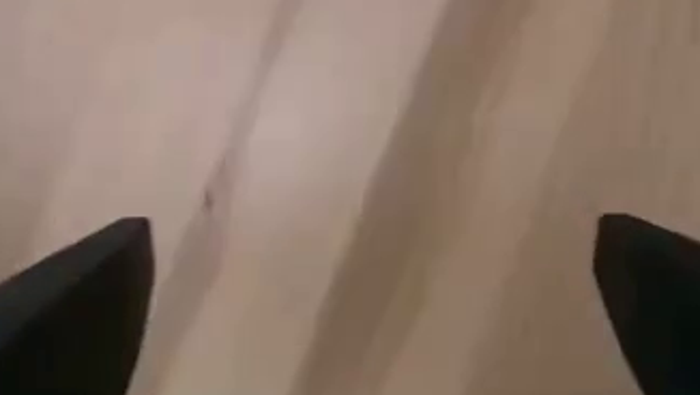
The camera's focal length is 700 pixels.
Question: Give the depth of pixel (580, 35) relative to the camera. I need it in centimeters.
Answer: 21.5 centimeters

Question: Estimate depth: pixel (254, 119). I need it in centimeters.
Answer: 21.5 centimeters

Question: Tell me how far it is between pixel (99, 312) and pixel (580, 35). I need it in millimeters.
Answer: 175 millimeters

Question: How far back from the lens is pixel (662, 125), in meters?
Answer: 0.216 meters

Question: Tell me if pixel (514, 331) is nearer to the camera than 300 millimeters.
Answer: yes

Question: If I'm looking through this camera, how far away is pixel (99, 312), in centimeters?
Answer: 8.8 centimeters

